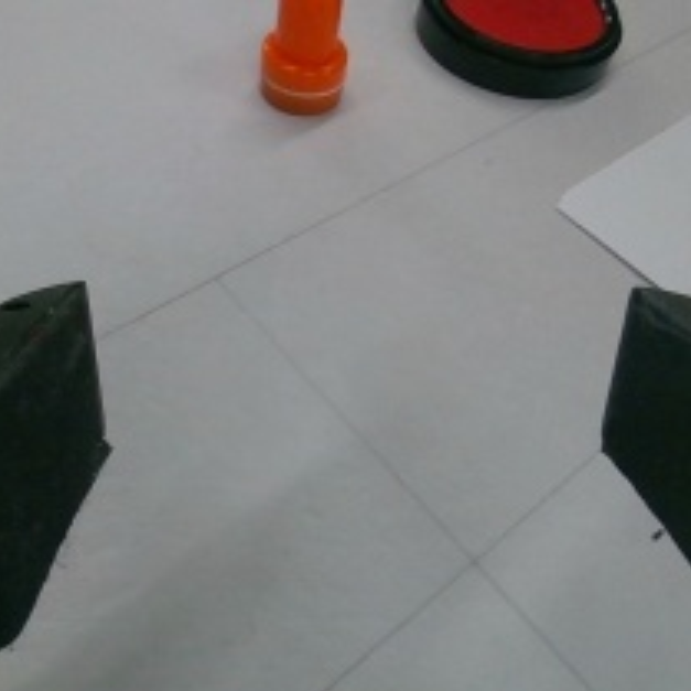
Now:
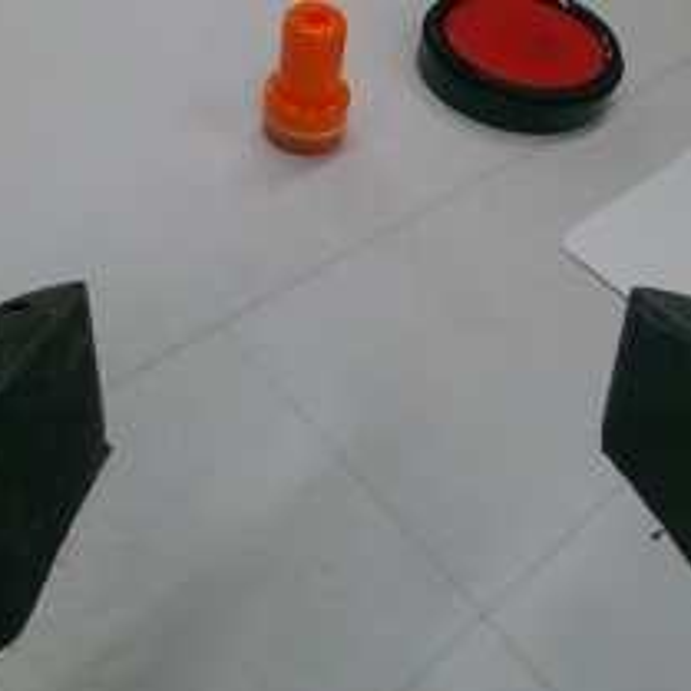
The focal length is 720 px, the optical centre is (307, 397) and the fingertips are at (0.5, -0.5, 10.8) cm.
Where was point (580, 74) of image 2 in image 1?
[579, 38]
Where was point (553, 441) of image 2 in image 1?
[548, 396]
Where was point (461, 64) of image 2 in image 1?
[459, 27]
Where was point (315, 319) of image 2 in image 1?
[310, 274]
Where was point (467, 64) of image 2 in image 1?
[466, 27]
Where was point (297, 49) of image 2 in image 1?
[295, 9]
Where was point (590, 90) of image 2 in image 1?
[589, 54]
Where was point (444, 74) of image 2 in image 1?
[442, 37]
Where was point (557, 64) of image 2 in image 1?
[555, 28]
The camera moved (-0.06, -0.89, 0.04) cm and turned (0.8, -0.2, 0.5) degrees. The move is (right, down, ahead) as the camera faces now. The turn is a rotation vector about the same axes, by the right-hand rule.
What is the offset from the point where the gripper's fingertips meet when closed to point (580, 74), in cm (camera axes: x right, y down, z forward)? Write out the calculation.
Same point in image 1: (579, 38)
Lens distortion: small
Without the rotation = (579, 38) rotated by (-0.8, 0.2, -0.5) degrees = (577, 48)
Disparity in y = 48 - 74 = -26 px
Pixels from centre = 48 - 397 = -349 px
Depth = (focal length × move down - pixels from centre × move ahead) / disparity = (720 × (-0.89) - (-349) × 0.04) / (-26) = (-640.8 - (-13.96)) / (-26) = -626.84 / (-26) = 24.1 cm
Right of the camera = (x - centre x) × depth / focal length = (580 - 307) × 24.1 / 720 = 9.1 cm
Down from the camera = (y - centre y) × depth / focal length = (74 - 397) × 24.1 / 720 = -10.8 cm
From the fingertips = (right, down, depth) - fingertips = (9.1, -10.8, 24.1) - (0.5, -0.5, 10.8) = (8.6, -10.3, 13.3) cm
Would the fingertips close on that exact spot? no
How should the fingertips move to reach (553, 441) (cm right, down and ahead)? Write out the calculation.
Same point in image 1: (548, 396)
Lens distortion: small
Without the rotation = (548, 396) rotated by (-0.8, 0.2, -0.5) degrees = (551, 404)
Disparity in y = 404 - 441 = -37 px
Pixels from centre = 404 - 397 = 7 px
Depth = (focal length × move down - pixels from centre × move ahead) / disparity = (720 × (-0.89) - 7 × 0.04) / (-37) = (-640.8 - 0.28) / (-37) = -641.08 / (-37) = 17.3 cm
Right of the camera = (x - centre x) × depth / focal length = (553 - 307) × 17.3 / 720 = 5.9 cm
Down from the camera = (y - centre y) × depth / focal length = (441 - 397) × 17.3 / 720 = 1.1 cm
From the fingertips = (right, down, depth) - fingertips = (5.9, 1.1, 17.3) - (0.5, -0.5, 10.8) = (5.4, 1.6, 6.5) cm
Would the fingertips close on that exact spot? no
